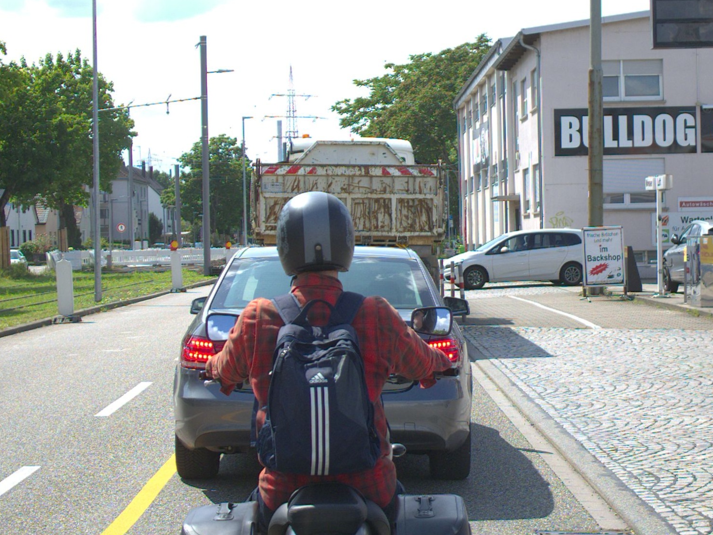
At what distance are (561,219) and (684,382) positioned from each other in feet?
110

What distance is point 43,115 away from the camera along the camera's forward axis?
73833 millimetres

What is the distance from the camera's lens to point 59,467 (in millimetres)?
11067

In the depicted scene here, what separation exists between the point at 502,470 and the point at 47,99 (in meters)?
64.2

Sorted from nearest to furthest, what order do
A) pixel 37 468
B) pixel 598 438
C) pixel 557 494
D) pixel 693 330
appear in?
pixel 557 494, pixel 37 468, pixel 598 438, pixel 693 330

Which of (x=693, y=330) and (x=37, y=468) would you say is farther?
(x=693, y=330)

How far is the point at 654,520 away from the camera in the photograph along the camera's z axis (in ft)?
29.1

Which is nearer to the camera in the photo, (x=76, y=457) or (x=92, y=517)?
(x=92, y=517)

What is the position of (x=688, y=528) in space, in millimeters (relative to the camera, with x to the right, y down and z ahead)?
(1724, 1348, 8587)

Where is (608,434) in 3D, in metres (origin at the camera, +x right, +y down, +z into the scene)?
(1.91, 1.25, 12.53)

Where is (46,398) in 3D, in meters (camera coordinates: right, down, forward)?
(-2.98, 1.25, 15.96)

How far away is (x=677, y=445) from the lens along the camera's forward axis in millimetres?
11769

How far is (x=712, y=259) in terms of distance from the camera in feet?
112

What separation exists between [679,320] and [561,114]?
952 inches

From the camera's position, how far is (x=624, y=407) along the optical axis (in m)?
14.4

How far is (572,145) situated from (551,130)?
2.08 m

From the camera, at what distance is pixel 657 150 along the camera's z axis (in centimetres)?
4941

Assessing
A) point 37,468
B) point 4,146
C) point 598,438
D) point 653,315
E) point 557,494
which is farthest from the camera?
point 4,146

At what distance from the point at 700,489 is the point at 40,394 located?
8288mm

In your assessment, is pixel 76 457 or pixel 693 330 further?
pixel 693 330

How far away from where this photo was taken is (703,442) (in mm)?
11808

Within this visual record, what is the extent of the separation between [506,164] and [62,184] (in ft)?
65.9

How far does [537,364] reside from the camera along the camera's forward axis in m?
19.1
